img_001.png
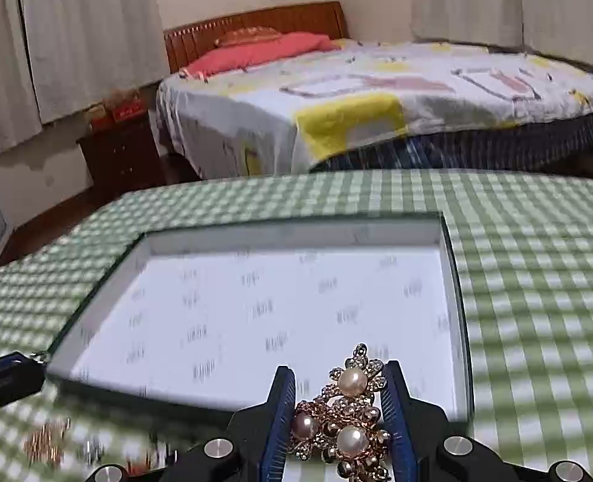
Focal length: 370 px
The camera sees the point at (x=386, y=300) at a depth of 29.0 centimeters.
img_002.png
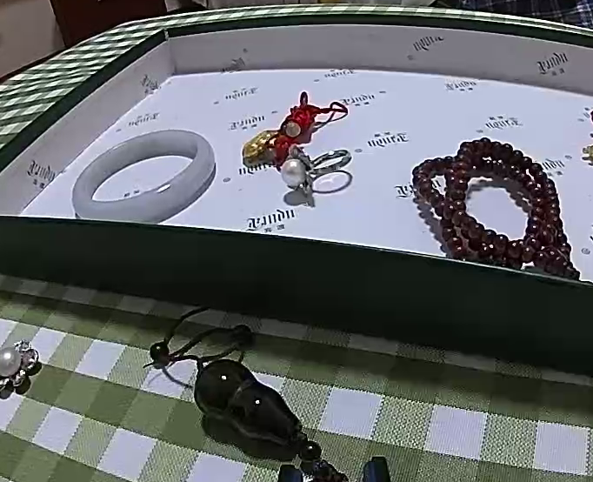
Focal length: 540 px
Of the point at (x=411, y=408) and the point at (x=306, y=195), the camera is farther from the point at (x=306, y=195).
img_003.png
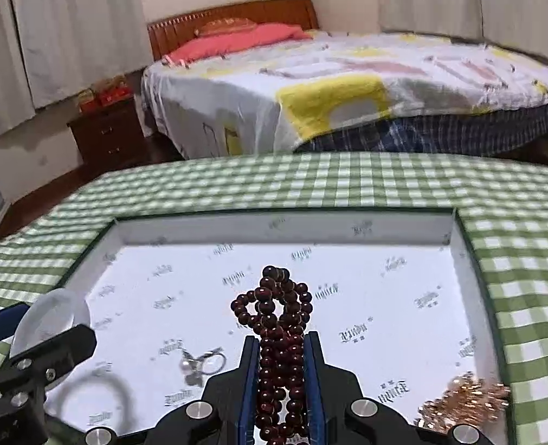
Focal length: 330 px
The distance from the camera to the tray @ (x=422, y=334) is 18.8 centimeters.
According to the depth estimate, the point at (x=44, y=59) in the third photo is 167.2 centimeters from the camera.
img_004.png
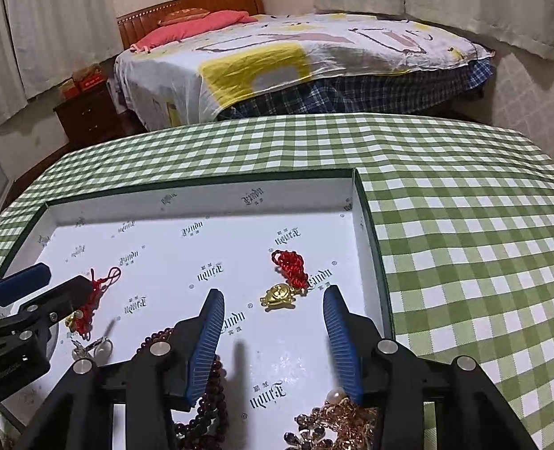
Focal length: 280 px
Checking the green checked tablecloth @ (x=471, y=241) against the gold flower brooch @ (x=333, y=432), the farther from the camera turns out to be the green checked tablecloth.
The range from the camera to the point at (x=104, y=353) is 14.0 centimeters.
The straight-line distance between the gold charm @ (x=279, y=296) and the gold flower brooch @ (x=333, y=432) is 8.4 centimeters.
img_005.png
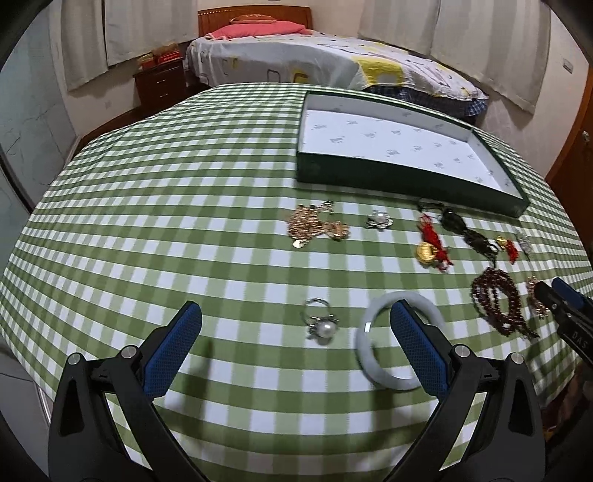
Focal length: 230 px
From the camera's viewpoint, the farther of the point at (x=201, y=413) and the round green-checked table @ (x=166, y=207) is the round green-checked table @ (x=166, y=207).
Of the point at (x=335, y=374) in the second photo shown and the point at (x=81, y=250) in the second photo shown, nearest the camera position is the point at (x=335, y=374) in the second photo shown.
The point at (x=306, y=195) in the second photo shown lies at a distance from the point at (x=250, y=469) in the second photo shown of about 11.8 centimeters.
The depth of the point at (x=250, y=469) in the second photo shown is 12.8 centimeters.
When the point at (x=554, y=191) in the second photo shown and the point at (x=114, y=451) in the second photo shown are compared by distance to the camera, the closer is the point at (x=114, y=451) in the second photo shown.
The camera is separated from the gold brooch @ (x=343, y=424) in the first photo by 11.0 centimeters.
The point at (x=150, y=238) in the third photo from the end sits 32.7 centimeters from the camera.
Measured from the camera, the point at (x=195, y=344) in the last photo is 12.7 centimeters away.
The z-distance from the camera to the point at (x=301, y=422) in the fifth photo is 10.1 centimeters.
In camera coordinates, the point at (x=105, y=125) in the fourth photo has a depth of 171.1 centimeters.
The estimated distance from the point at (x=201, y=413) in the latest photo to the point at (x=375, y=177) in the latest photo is 23.8 centimeters.
